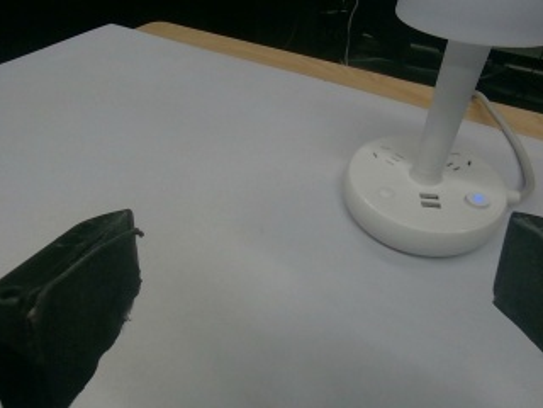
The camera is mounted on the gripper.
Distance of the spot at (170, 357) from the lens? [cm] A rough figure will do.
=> 21 centimeters
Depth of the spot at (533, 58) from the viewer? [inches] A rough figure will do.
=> 55 inches
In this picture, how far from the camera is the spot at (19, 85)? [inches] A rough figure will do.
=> 18 inches
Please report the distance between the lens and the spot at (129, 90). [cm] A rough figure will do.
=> 44 centimeters
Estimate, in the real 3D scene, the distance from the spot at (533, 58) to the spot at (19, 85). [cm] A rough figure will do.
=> 166 centimeters
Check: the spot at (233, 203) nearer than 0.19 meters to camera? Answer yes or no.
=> no
